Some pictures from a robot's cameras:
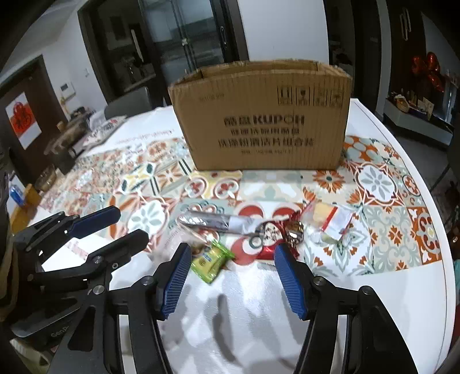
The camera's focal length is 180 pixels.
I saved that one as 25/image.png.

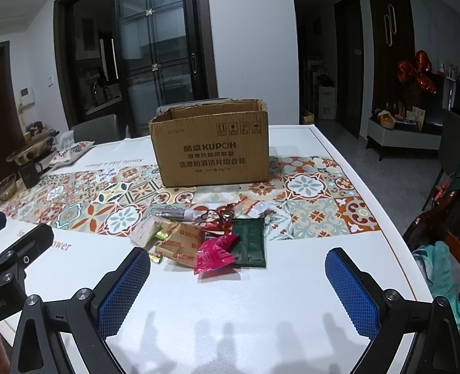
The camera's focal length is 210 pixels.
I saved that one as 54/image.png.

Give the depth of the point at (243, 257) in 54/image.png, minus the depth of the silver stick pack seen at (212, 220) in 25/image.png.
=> 6.7 cm.
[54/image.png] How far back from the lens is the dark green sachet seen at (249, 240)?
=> 30.2 cm.
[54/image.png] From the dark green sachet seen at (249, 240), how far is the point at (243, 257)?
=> 3.2 cm.
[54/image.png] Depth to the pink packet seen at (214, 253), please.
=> 25.8 cm.
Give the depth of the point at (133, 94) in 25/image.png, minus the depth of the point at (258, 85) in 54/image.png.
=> -67.7 cm.
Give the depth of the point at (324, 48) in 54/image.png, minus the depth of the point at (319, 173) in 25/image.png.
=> 272.1 cm.
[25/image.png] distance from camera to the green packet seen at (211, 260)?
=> 18.2 cm.
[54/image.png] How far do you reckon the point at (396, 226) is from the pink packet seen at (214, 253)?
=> 149.5 cm.
